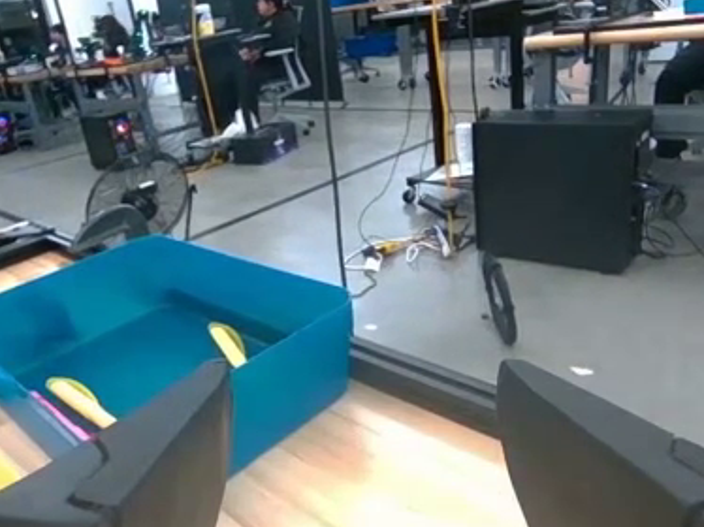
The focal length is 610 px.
Tell me the horizontal and vertical moves to align the end effector with the yellow marker @ x=66, y=388.
Answer: Left: 0.182 m, down: 0.164 m
how far forward must the claw go to be level with the yellow marker @ x=66, y=388
Answer: 0.279 m
